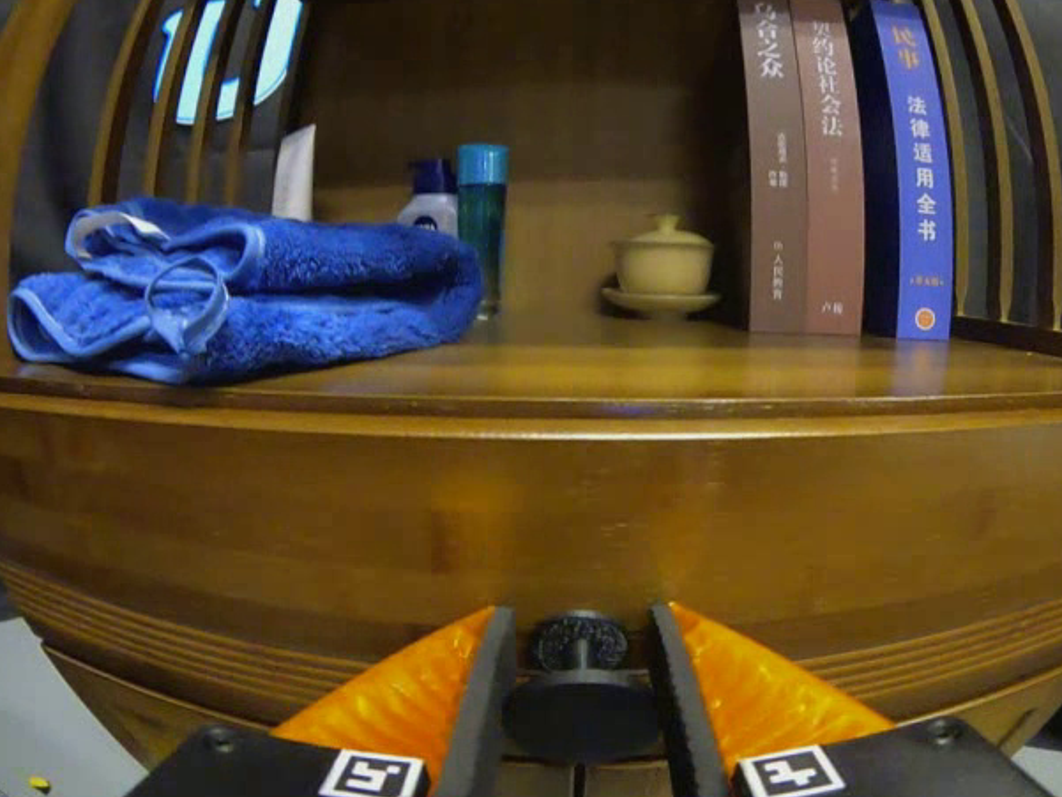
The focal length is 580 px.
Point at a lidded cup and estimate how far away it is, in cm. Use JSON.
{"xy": [663, 264], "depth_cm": 37.5}
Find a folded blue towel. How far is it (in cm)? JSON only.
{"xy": [246, 287], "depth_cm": 16.0}
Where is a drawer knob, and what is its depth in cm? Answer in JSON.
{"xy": [578, 688], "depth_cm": 10.6}
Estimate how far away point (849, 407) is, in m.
0.142
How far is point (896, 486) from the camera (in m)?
0.130
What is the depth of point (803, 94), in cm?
29.3
